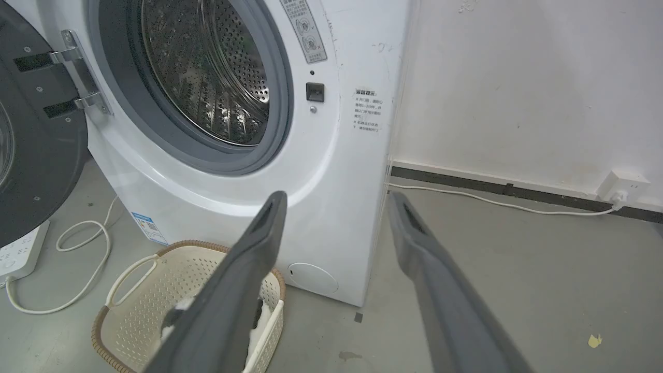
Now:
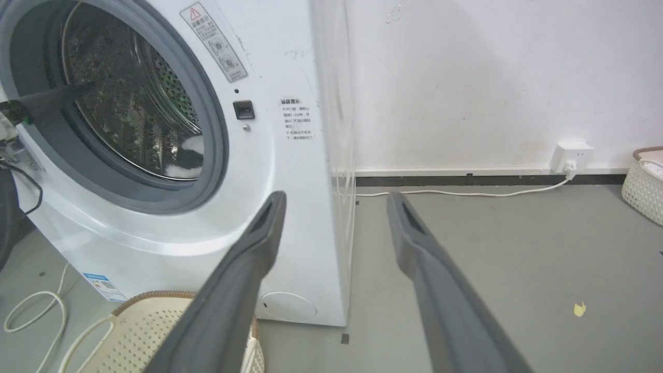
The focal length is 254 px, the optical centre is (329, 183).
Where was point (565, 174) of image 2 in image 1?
[612, 203]
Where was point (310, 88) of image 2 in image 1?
[388, 83]
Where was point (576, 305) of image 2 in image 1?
[591, 337]
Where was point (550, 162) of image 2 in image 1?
[598, 188]
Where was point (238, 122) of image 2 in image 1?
[307, 103]
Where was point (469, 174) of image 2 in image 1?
[509, 184]
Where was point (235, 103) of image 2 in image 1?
[308, 84]
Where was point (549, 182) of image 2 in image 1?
[593, 208]
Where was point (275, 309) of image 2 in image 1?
[300, 277]
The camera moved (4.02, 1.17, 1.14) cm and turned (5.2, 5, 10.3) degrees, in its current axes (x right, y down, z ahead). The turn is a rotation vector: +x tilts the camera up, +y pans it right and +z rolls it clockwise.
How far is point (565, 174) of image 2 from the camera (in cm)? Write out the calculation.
Same point in image 1: (612, 203)
Lens distortion: too large to triangulate
Estimated depth ~ 80.8 cm
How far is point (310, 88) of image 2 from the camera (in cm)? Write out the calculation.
Same point in image 1: (388, 83)
Lens distortion: small
Corrected for the turn = (388, 83) rotated by (-5.2, -5, -10.3) degrees = (348, 103)
Parallax in x = 348 - 310 = 38 px
Pixels from centre = 348 - 329 = 19 px
Depth = (focal length * move right - pixels from centre * move ahead) / parallax = (254 * 4.02 - 19 * 1.14) / 38 = (1021.08 - 21.66) / 38 = 999.42 / 38 = 26.3 cm
